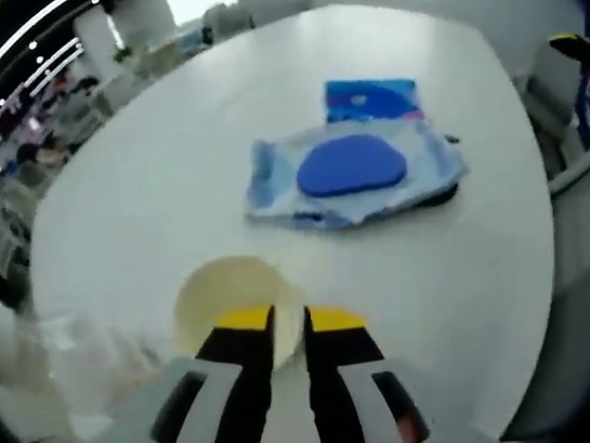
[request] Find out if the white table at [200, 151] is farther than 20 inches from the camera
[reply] nope
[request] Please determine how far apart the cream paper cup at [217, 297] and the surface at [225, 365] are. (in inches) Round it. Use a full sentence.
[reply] Going straight from the cream paper cup at [217, 297] to the surface at [225, 365] covers 2 inches.
